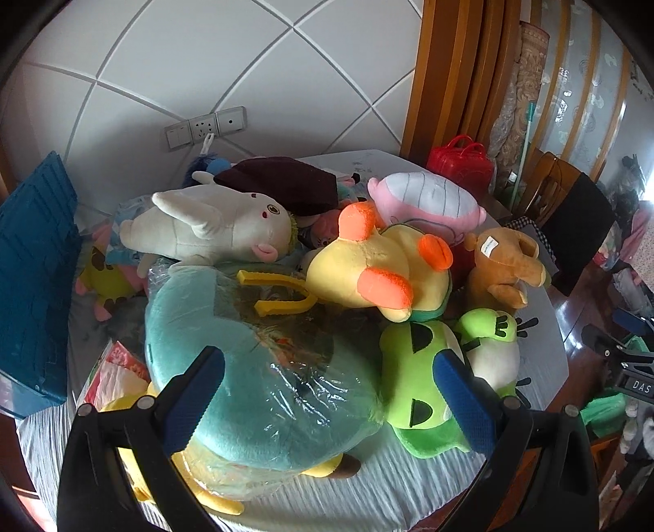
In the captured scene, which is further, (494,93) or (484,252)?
(494,93)

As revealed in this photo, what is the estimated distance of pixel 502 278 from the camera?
10.88 inches

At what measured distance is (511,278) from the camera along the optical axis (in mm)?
266

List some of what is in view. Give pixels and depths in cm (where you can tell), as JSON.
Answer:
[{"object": "white plush", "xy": [212, 229], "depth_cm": 28.0}, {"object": "green frog", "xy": [425, 381], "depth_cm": 22.8}, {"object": "pink plush", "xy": [425, 196], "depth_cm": 32.2}, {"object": "yellow plush", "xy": [137, 478]}, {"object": "blue crate", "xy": [33, 278]}, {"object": "yellow duck", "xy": [379, 269], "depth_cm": 21.6}]

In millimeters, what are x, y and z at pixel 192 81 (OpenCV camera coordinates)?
(-382, -558, 478)

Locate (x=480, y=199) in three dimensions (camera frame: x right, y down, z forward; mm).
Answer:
(678, -341, 917)

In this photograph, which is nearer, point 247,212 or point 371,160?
point 247,212

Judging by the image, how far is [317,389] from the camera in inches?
7.70

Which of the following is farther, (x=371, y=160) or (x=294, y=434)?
(x=371, y=160)

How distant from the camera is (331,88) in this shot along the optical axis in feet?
2.188

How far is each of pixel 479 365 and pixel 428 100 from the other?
34.97 inches

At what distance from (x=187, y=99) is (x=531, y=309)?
3.420 ft

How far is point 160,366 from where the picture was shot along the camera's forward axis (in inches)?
6.11

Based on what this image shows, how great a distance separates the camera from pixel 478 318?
255 mm

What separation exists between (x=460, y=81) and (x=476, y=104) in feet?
0.540

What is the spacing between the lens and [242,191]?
37.2 cm

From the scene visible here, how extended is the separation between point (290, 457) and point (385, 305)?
0.149 metres

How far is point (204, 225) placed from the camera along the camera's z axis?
26.4 cm
